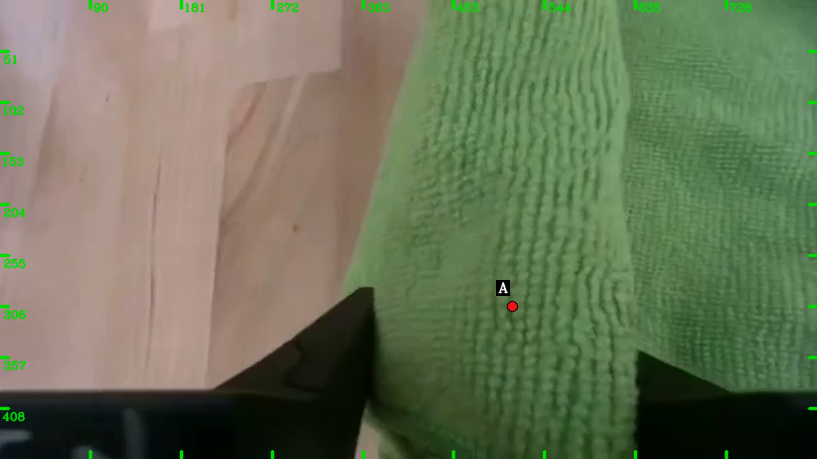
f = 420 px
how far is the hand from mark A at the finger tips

~0.041 meters.

